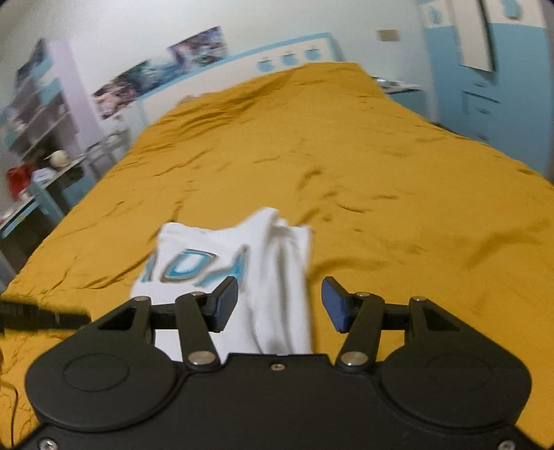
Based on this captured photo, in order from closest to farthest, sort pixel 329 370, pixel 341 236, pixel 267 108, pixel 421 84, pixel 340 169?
pixel 329 370
pixel 341 236
pixel 340 169
pixel 267 108
pixel 421 84

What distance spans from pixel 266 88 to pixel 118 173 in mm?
953

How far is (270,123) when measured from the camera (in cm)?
101.4

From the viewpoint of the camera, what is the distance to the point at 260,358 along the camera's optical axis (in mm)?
58

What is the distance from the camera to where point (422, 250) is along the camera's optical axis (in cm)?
24.8

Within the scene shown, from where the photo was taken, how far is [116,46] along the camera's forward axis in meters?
1.315

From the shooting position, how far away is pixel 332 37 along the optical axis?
4.581 feet

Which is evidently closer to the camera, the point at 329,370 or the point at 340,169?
the point at 329,370

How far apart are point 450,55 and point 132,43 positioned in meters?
2.291

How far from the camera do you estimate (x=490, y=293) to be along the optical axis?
0.543ft

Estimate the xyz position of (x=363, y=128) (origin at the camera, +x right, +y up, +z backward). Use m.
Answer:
(0.239, 0.272, -0.665)

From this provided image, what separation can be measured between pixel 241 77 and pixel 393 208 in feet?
5.246

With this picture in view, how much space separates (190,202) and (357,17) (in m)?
1.759

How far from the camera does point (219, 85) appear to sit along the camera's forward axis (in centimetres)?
155.4

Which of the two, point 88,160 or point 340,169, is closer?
point 340,169

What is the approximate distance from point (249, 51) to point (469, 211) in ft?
5.660

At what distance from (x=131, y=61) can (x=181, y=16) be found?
1.658 ft

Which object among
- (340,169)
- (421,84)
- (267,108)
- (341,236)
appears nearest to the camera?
(341,236)

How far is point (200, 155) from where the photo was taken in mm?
937

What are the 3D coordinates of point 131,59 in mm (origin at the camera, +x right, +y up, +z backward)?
(-1116, 1250, -1399)

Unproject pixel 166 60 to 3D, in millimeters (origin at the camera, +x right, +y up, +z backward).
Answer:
(-811, 1189, -1449)

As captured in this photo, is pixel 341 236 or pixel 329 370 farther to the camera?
pixel 341 236

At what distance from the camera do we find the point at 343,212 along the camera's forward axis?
36.2 centimetres
